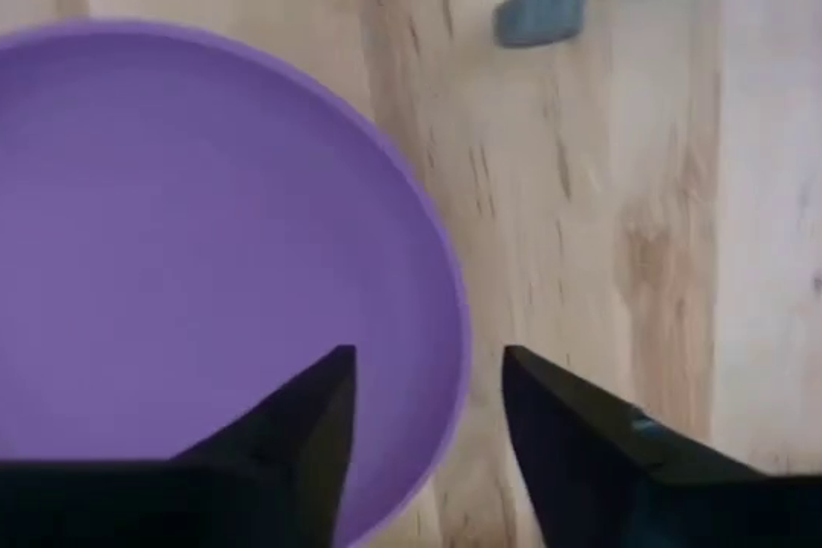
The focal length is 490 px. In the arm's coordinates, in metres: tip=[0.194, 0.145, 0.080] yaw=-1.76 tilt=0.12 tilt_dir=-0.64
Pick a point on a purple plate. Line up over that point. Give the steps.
Purple plate: pixel (166, 227)
Where the gripper would land: (402, 272)
Error right in the picture ≈ -0.084 m
Error up in the picture ≈ 0.018 m
Picture right, in the arm's axes = (cos(yaw), sin(yaw)) = (cos(-1.76), sin(-1.76)) = (-0.188, -0.982)
Picture up, in the arm's axes = (-sin(yaw), cos(yaw)) = (0.982, -0.188)
Move = error right × picture right + error up × picture up = -0.084 × (-0.188, -0.982) + 0.018 × (0.982, -0.188) = (0.033, 0.079) m
Target = tip + move = (0.194, 0.145) + (0.033, 0.079) = (0.227, 0.224) m
Length of the move = √(0.033² + 0.079²) = 0.086 m
Lined up before moving (within 0.02 m)? 0.086 ≥ 0.02, so no
